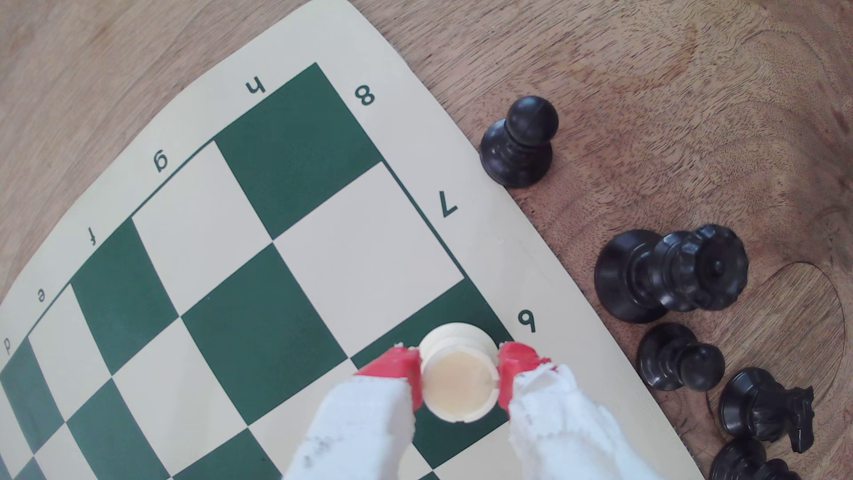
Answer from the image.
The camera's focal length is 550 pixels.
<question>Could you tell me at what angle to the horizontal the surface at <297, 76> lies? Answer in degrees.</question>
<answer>0</answer>
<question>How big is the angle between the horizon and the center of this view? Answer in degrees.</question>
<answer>83</answer>
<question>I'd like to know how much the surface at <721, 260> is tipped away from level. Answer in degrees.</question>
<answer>7</answer>
